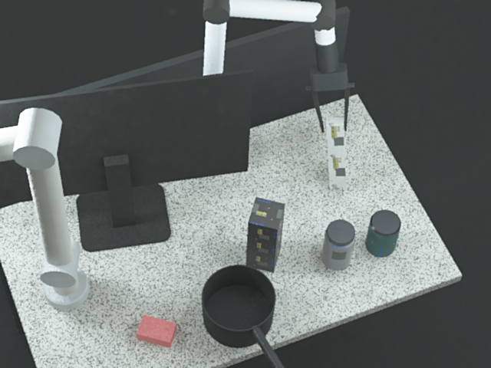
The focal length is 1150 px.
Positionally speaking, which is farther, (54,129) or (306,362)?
(306,362)

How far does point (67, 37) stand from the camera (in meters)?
4.32

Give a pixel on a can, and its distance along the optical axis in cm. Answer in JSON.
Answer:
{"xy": [383, 233], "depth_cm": 269.4}

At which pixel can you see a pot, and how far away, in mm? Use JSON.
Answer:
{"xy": [240, 308], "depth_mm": 2696}

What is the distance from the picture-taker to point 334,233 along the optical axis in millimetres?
2667

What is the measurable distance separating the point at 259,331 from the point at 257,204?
0.29 metres

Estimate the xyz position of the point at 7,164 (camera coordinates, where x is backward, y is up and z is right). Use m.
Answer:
(-2.545, 0.043, -0.528)

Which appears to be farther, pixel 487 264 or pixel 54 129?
pixel 487 264

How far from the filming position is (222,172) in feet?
8.96

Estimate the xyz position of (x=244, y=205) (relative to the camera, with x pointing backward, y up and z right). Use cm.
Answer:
(-285.6, -5.3, -0.3)

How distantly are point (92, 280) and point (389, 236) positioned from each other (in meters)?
0.71

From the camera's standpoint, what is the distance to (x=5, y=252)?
2.77 metres

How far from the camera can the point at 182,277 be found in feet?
8.99

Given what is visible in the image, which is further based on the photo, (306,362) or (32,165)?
(306,362)

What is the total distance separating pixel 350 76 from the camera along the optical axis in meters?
4.25

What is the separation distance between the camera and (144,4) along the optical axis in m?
4.41

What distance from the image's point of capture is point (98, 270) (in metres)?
2.75

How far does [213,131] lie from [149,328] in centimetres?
47.7

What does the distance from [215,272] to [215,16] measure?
0.60 meters
